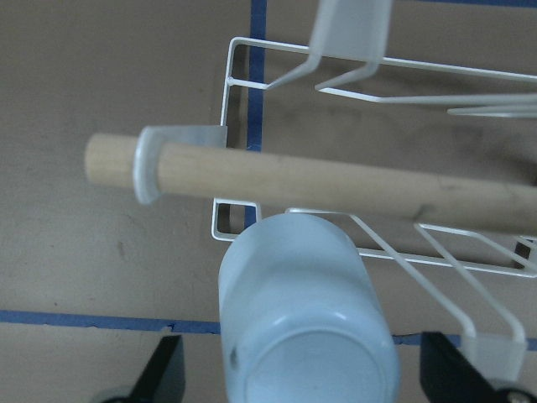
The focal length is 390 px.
**Measuring in pixels up from the bottom edge of the photo, is the wooden dowel at pixel 335,180 at a greater height than the cup at pixel 306,327?
Options: no | yes**
yes

**If a loop walks image rows from top to bottom, which of the wooden dowel at pixel 335,180 or the cup at pixel 306,327 does it hit last?
Options: the wooden dowel | the cup**
the cup

